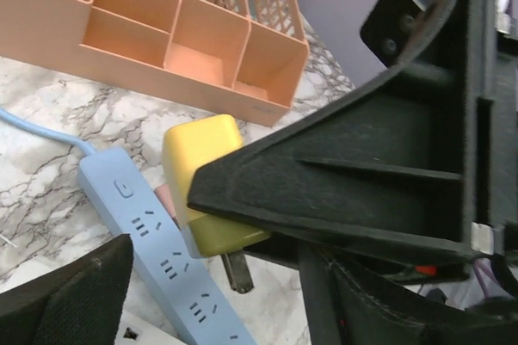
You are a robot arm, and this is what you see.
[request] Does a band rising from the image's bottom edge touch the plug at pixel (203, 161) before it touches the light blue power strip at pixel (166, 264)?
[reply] No
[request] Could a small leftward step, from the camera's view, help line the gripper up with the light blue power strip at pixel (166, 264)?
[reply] Yes
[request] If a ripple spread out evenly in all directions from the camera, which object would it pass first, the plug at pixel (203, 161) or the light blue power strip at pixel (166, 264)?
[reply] The plug
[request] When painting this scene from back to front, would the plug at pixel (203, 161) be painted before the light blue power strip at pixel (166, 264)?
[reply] No
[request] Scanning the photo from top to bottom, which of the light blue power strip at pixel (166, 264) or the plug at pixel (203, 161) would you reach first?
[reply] The plug
